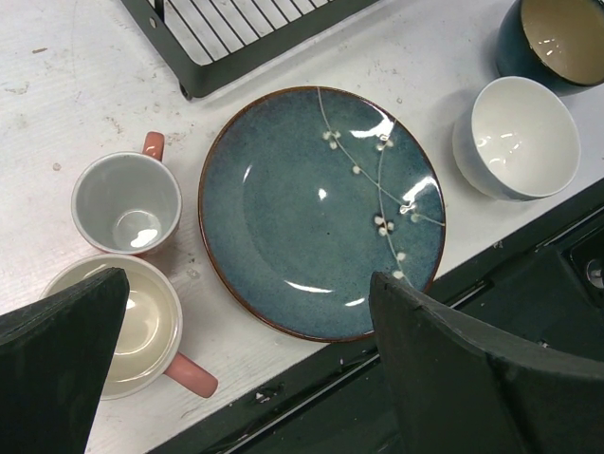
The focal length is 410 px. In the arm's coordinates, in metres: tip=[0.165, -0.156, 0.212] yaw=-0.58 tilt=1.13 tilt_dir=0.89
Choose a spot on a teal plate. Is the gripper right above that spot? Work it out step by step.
Teal plate: pixel (321, 212)
Going straight down, the gripper lands at: (202, 306)
Error right in the image ≈ 0.095 m
Error up in the image ≈ 0.080 m
Image right, in the arm's axes = (cos(yaw), sin(yaw)) = (cos(-0.58), sin(-0.58)) = (0.836, -0.548)
Image up, in the arm's axes = (-sin(yaw), cos(yaw)) = (0.548, 0.836)
Move = error right × image right + error up × image up = 0.095 × (0.836, -0.548) + 0.080 × (0.548, 0.836) = (0.123, 0.015) m
Target = tip + move = (0.165, -0.156) + (0.123, 0.015) = (0.288, -0.141) m
Length of the move = √(0.123² + 0.015²) = 0.124 m
Lined up (within 0.02 m)? 0.124 ≥ 0.02, so no
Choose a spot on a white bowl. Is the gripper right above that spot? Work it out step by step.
White bowl: pixel (521, 136)
Going straight down, the gripper lands at: (202, 306)
Error right in the image ≈ 0.309 m
Error up in the image ≈ 0.175 m
Image right, in the arm's axes = (cos(yaw), sin(yaw)) = (cos(-0.58), sin(-0.58)) = (0.836, -0.548)
Image up, in the arm's axes = (-sin(yaw), cos(yaw)) = (0.548, 0.836)
Move = error right × image right + error up × image up = 0.309 × (0.836, -0.548) + 0.175 × (0.548, 0.836) = (0.354, -0.023) m
Target = tip + move = (0.165, -0.156) + (0.354, -0.023) = (0.519, -0.179) m
Length of the move = √(0.354² + (-0.023)²) = 0.355 m
Lined up (within 0.02 m)? 0.355 ≥ 0.02, so no
